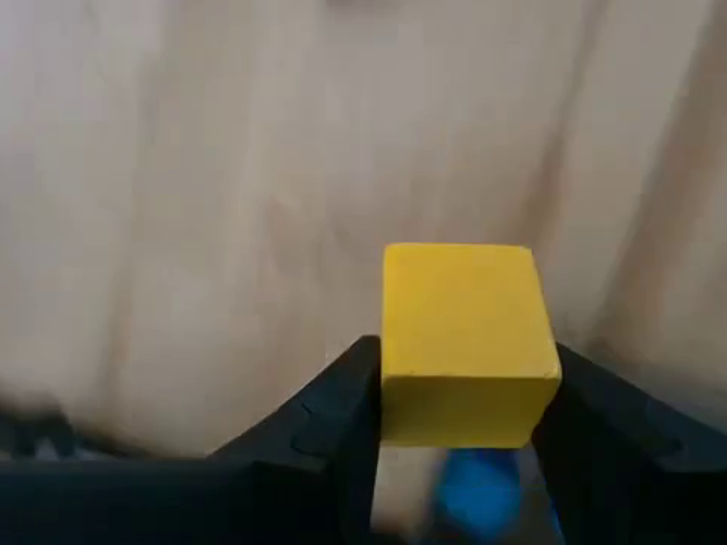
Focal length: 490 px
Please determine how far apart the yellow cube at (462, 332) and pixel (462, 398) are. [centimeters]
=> About 1.1 cm apart.
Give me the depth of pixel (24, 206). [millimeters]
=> Roughly 273 mm from the viewpoint.
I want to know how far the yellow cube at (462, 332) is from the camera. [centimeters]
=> Maybe 8.2 cm.
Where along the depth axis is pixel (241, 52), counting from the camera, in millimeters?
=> Looks like 234 mm.
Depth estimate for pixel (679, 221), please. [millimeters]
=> Its depth is about 213 mm.
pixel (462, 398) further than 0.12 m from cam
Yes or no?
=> no
